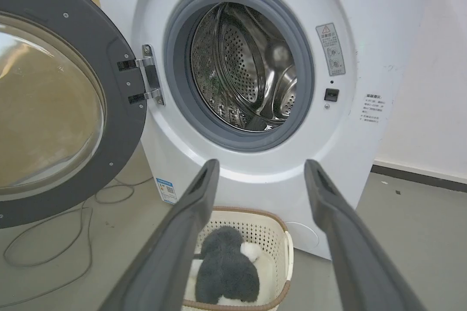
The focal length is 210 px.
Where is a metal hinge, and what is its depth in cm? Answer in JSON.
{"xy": [146, 63], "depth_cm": 47.5}
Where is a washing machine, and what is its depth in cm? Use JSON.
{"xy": [250, 83], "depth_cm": 83.0}
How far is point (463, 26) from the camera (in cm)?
59.9
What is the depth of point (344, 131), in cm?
38.2
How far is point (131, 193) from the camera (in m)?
0.851
